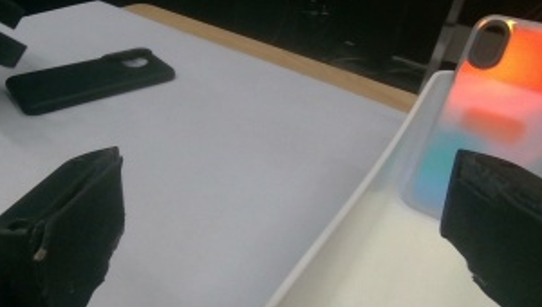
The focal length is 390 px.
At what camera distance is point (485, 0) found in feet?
5.227

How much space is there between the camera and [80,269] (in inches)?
2.83

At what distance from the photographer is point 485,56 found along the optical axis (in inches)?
11.02

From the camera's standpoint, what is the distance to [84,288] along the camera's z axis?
0.240 ft

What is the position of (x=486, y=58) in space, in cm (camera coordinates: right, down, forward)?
(14.8, -6.6, 28.0)

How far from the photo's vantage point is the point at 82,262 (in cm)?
7.2

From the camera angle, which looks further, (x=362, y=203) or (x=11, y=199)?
(x=11, y=199)

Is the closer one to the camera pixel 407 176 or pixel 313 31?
pixel 407 176

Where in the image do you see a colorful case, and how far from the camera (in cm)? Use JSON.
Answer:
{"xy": [515, 103], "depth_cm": 27.7}

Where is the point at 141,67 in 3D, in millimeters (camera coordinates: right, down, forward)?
(-145, -97, 431)

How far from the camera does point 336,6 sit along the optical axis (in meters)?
2.121

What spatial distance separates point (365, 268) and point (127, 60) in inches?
13.88

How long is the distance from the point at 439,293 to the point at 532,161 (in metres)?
0.113

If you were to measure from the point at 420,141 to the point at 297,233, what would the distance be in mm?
124

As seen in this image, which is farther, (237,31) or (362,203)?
(237,31)

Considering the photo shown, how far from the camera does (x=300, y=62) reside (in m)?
0.567

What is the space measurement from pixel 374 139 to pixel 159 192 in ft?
0.692

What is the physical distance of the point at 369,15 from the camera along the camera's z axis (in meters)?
1.933
